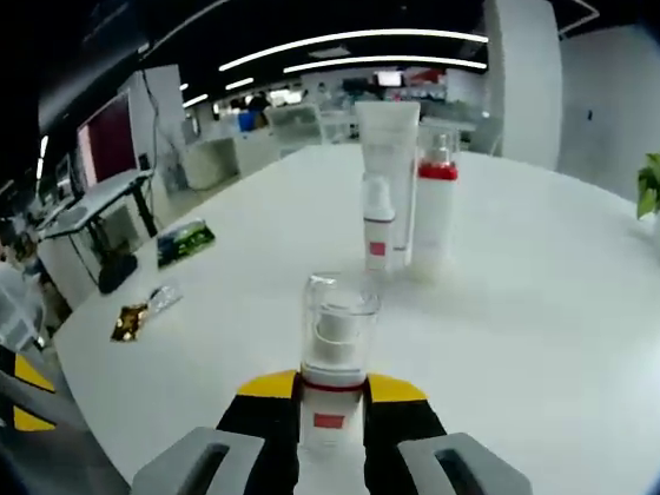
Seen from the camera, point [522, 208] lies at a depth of 16.4 in.
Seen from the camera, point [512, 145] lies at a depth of 74.6 in.
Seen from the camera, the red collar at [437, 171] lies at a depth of 8.0 in.
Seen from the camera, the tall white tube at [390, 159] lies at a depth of 8.5 in.
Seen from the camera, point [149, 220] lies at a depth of 27.0 in.
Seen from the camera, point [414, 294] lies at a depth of 10.0 in.
